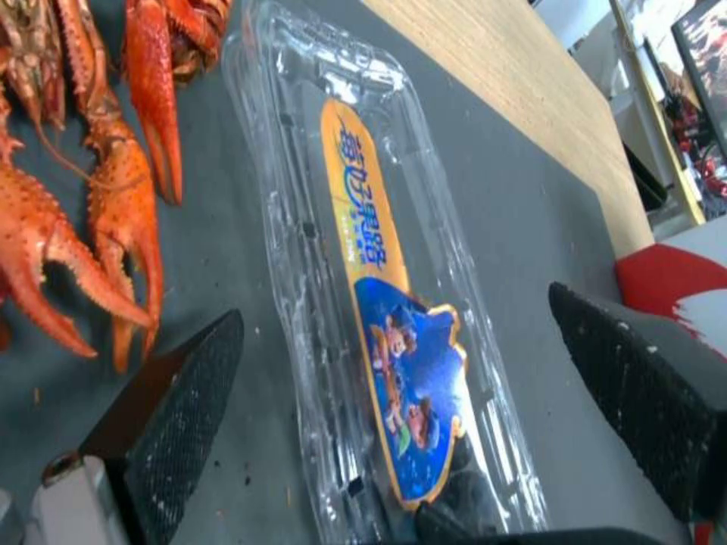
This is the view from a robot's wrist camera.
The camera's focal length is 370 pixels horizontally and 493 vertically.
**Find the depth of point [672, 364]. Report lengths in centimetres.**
7.5 cm

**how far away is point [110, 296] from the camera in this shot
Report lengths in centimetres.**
10.3 cm

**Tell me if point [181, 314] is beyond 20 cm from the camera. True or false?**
False

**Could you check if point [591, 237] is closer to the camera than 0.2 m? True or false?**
False

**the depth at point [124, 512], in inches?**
2.8 in

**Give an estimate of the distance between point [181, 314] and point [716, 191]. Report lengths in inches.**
67.3 in

